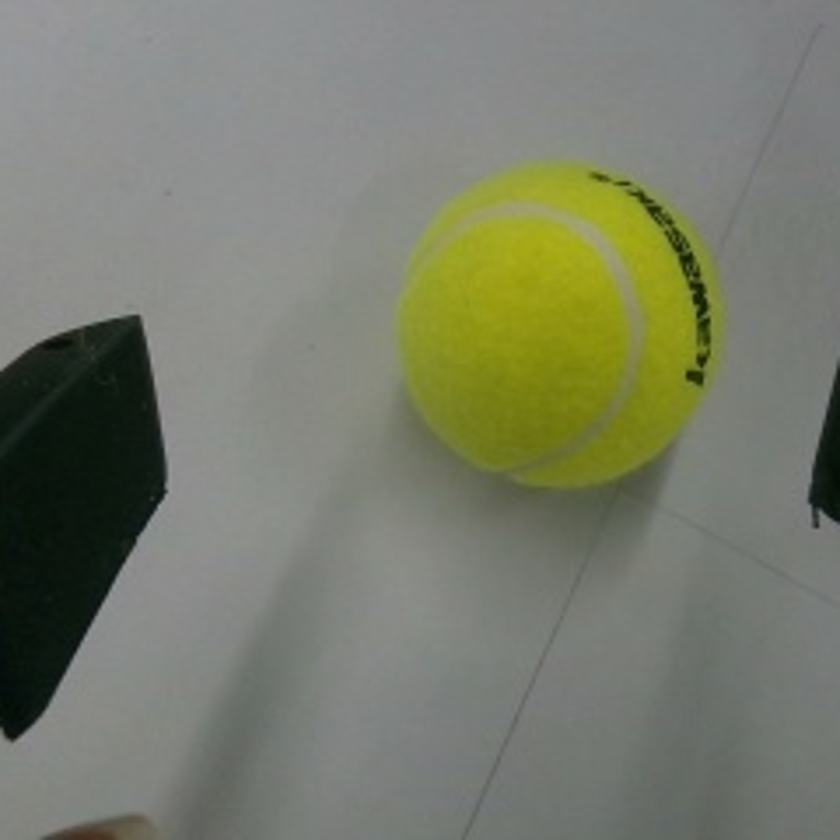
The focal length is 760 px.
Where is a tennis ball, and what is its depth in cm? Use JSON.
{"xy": [561, 309], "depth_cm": 13.0}
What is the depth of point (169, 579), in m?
0.163
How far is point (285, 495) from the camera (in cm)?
17.4
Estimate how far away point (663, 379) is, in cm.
13.5
